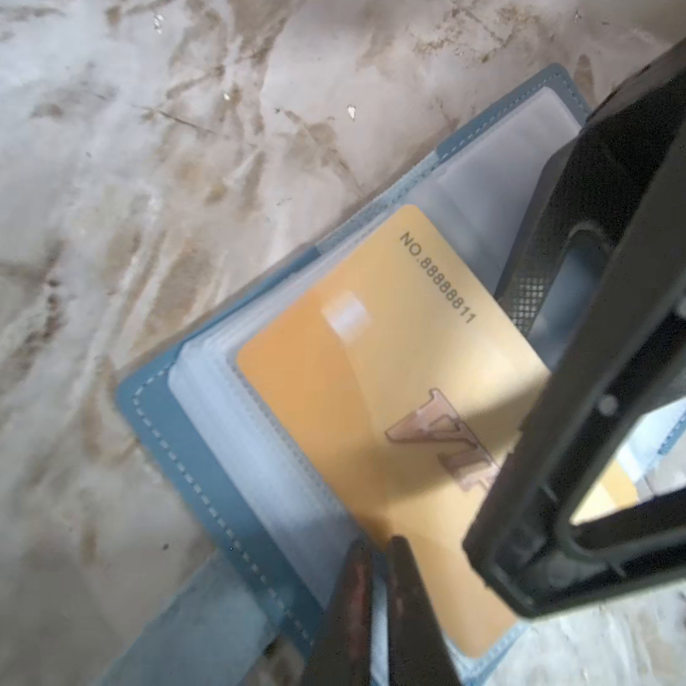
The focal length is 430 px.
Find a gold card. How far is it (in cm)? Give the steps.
Location: (396, 371)
Edge pixels: (346, 507), (536, 355)
Size in pixels = sqrt((536 - 346)**2 + (507 - 355)**2) = 243 px
True size ~ 5.3 cm
Depth = focal length * true size / size in pixels = 430 * 5.3 / 243 = 9.4 cm
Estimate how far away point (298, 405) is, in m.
0.097
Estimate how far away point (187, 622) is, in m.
0.091
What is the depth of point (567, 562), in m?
0.065
